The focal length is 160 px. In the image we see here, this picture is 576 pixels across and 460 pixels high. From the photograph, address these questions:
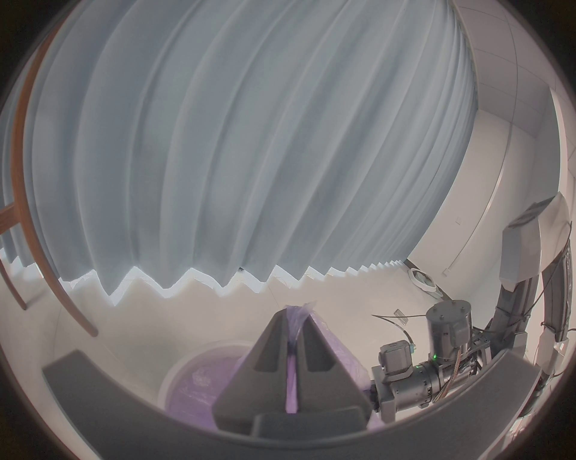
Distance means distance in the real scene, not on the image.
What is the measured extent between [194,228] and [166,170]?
22.2 centimetres

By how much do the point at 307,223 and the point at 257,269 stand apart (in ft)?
0.89

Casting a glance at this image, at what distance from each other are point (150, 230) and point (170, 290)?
237mm

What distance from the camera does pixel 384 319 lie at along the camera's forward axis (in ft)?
2.39

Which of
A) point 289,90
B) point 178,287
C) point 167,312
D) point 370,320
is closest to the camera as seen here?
point 289,90

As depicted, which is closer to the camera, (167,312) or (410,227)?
(167,312)

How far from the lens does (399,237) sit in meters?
1.16

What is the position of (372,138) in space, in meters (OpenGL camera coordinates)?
(0.298, 0.322, -0.454)

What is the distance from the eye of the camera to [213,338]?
14.99 inches

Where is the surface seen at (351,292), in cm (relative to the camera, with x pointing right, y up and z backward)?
(38.4, -37.1, -85.7)

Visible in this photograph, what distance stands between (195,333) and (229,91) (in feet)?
2.10

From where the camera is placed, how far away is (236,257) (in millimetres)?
487

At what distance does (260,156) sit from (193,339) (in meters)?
0.53

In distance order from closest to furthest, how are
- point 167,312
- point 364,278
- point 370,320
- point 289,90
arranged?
1. point 289,90
2. point 167,312
3. point 370,320
4. point 364,278

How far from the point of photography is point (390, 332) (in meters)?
0.65

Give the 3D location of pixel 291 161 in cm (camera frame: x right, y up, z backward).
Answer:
(1.0, 20.0, -42.6)

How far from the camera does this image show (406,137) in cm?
53.6

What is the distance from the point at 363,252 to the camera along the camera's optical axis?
3.224 feet

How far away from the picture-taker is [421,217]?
1.22 metres

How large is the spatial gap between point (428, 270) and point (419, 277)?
25.2cm

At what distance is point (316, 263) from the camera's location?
81.9cm

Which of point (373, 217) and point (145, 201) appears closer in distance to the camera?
point (145, 201)

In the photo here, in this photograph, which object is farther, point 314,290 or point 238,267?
point 314,290
